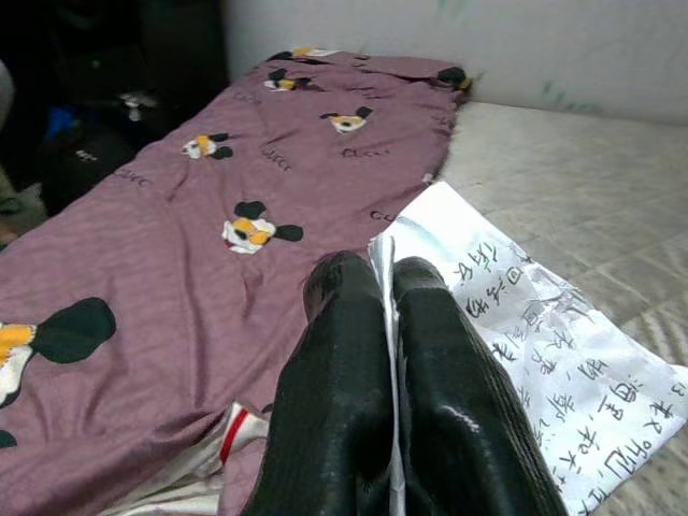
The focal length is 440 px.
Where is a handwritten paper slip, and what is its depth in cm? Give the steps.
Location: (603, 402)
Endpoints: (411, 202), (645, 460)
Size in the image = √((645 − 411)² + (460 − 202)²) = 348 px
True size ≈ 8.2 cm
Depth = focal length × true size / size in the image = 440 × 8.2 / 348 = 10.4 cm
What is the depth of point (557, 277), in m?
0.118
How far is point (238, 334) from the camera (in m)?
0.523
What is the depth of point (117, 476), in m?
0.328
